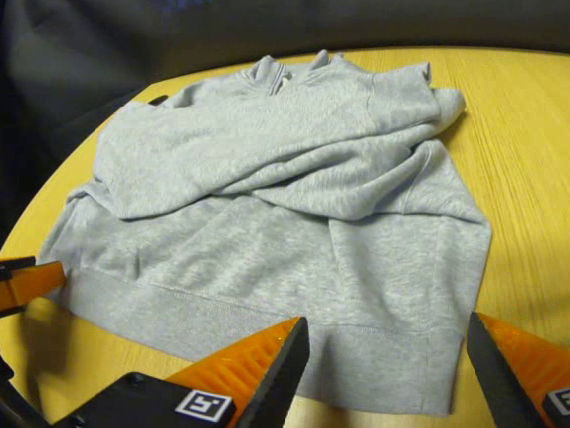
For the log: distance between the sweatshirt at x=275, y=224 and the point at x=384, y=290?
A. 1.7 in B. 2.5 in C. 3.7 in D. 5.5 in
C. 3.7 in
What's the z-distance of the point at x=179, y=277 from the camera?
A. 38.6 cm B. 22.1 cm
B. 22.1 cm
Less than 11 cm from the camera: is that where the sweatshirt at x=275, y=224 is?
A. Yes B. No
B. No
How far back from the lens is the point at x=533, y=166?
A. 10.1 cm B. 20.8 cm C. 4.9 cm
B. 20.8 cm
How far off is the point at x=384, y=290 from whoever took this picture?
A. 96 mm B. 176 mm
B. 176 mm
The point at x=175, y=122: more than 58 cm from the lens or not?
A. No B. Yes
A. No
